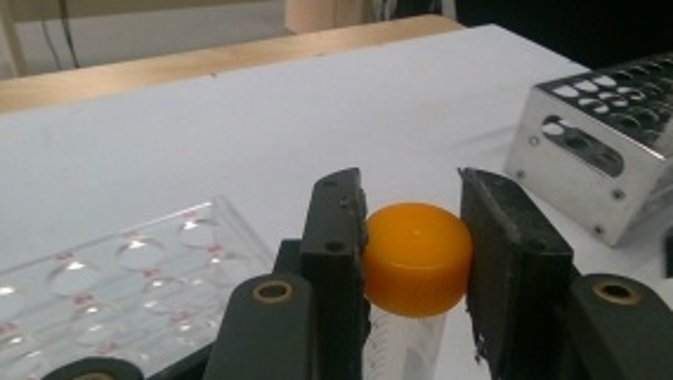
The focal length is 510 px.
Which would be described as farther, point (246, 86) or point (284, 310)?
point (246, 86)

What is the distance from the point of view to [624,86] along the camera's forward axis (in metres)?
0.37

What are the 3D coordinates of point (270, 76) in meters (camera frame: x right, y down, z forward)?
(-0.061, -0.106, 0.488)

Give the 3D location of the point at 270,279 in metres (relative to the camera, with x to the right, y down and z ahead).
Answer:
(-0.010, 0.013, 0.076)

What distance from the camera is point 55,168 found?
349 millimetres

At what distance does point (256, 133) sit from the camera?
40.9 cm

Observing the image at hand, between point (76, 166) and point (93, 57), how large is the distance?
1799 mm

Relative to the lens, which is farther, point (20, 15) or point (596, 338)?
point (20, 15)

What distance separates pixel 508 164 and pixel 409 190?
86 millimetres

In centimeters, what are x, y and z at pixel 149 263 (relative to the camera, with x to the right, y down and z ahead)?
(-7.0, 2.8, 19.6)

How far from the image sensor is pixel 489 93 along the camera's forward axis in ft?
1.67

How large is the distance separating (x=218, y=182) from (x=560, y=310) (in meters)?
0.30

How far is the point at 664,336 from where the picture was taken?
0.06 meters

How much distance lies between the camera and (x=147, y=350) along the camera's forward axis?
16.6cm

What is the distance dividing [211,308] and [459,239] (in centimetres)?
11.3

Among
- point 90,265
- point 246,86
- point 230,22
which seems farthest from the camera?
point 230,22

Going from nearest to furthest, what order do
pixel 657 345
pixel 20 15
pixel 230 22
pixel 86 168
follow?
pixel 657 345, pixel 86 168, pixel 20 15, pixel 230 22

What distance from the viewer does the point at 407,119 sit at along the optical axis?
452mm

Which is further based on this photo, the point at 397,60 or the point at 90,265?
the point at 397,60

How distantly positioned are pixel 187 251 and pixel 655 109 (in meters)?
0.32

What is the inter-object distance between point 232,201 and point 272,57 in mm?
276

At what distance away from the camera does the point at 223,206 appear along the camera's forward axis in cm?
22.4

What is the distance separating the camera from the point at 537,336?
79mm
